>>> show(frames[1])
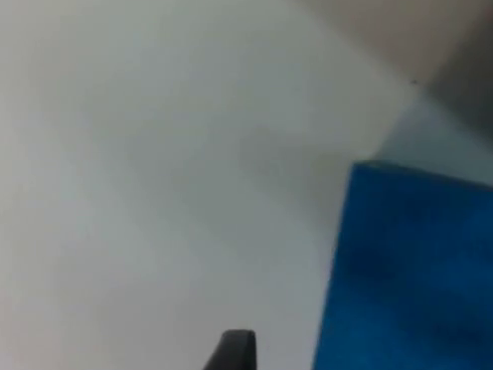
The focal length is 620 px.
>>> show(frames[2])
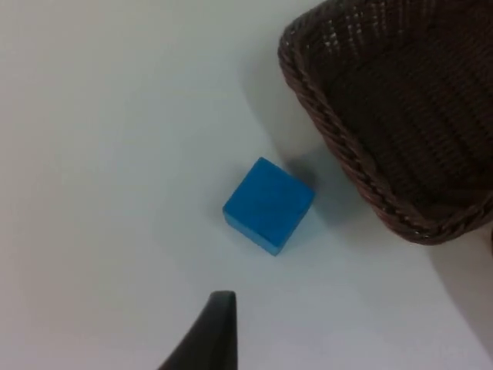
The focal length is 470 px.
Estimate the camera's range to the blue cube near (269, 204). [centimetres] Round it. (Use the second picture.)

About 33 cm.

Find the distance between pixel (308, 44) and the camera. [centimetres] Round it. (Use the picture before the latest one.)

It's roughly 18 cm from the lens.

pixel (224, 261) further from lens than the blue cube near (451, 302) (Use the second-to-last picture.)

Yes

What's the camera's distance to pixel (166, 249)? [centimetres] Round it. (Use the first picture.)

19 cm, roughly.

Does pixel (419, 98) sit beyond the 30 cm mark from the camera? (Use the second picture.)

Yes

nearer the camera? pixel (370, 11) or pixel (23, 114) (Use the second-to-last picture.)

The closer one is pixel (370, 11).

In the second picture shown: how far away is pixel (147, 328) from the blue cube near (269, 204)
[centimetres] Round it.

I'd say 13 cm.

